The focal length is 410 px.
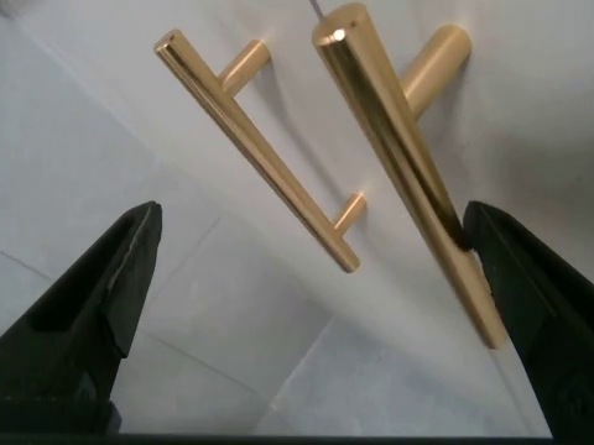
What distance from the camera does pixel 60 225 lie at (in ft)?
1.621

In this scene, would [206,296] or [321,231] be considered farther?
[206,296]

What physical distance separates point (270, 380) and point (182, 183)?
0.461m

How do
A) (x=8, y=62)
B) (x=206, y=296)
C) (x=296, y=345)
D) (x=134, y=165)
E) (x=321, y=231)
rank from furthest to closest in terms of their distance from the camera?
1. (x=296, y=345)
2. (x=206, y=296)
3. (x=134, y=165)
4. (x=8, y=62)
5. (x=321, y=231)

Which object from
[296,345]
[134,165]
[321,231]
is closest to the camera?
[321,231]

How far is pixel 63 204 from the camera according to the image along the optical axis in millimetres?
487

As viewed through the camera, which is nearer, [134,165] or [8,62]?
[8,62]

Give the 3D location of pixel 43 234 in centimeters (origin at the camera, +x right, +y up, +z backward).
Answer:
(-30.8, -1.4, -48.7)

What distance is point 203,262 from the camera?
24.76 inches

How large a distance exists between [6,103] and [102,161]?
0.112m

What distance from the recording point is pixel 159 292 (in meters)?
0.607

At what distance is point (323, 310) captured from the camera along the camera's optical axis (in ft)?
2.747

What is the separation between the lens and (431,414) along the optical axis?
0.673 meters

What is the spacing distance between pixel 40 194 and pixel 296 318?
1.626ft

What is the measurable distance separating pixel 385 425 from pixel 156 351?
415 mm

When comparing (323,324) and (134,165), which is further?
(323,324)

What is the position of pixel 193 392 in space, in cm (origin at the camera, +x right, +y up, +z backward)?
(-18.1, -29.9, -71.2)

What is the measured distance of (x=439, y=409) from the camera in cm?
67.1

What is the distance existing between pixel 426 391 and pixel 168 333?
0.441 m

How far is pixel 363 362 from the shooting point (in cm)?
78.7

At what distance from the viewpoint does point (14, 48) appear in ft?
1.342

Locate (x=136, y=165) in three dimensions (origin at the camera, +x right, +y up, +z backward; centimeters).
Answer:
(-20.6, 7.4, -52.0)

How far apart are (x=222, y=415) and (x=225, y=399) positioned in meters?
0.036
